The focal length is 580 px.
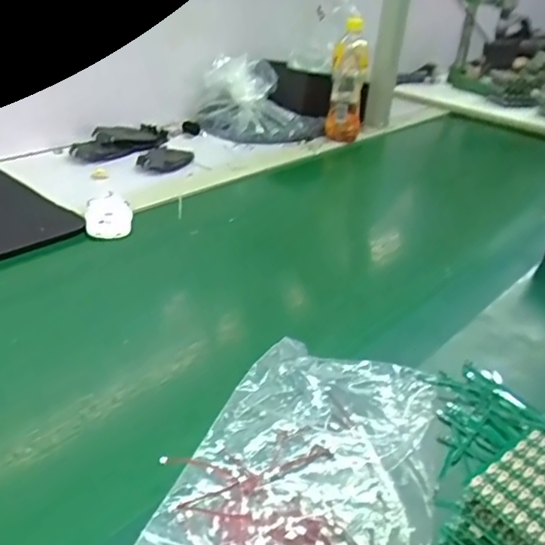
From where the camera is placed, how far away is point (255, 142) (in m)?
1.112

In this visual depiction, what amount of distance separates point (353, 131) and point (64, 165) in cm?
54.0

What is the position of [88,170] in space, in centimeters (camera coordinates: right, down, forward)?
(-29.2, -16.2, 92.2)

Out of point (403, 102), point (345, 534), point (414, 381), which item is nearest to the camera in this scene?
point (345, 534)

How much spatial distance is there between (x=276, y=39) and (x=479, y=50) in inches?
24.30

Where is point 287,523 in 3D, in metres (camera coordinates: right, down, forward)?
(0.009, 0.160, 0.370)

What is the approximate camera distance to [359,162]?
1203mm

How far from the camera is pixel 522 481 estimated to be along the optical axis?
0.357 metres

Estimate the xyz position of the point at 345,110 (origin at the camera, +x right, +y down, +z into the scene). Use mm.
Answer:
(140, -309, 1105)

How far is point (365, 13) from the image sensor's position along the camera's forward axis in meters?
1.480

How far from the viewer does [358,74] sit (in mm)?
1095

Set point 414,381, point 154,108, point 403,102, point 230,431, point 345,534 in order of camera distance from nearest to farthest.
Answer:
1. point 345,534
2. point 230,431
3. point 414,381
4. point 154,108
5. point 403,102

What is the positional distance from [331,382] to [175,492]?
0.530ft

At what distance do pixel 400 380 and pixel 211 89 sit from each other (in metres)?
0.863

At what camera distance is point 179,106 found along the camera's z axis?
1.142 metres

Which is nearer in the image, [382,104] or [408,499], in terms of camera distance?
[408,499]

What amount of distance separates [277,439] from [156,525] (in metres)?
0.116

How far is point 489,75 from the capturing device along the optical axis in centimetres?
147.2

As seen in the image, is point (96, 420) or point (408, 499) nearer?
point (408, 499)

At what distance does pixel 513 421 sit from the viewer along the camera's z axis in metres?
0.494

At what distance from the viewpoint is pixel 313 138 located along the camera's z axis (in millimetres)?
1113

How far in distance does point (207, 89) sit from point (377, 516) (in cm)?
98.1
